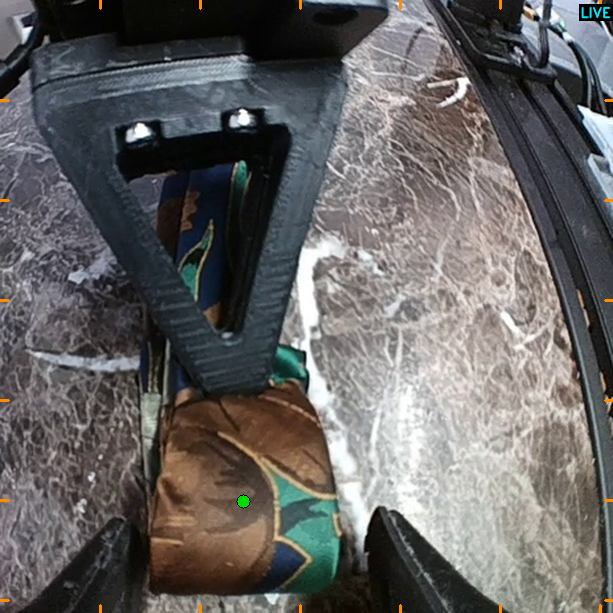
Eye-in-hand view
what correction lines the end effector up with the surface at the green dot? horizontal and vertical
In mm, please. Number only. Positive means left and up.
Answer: [3, 16]
